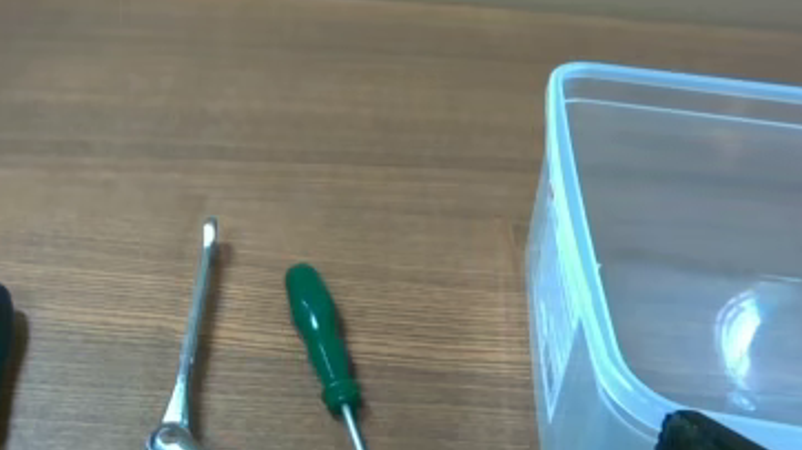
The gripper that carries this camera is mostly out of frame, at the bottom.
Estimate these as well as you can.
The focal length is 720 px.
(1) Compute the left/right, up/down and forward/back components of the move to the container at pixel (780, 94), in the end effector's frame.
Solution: right by 0.193 m, then down by 0.023 m, then forward by 0.214 m
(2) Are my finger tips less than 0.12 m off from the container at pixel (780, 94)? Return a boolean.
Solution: false
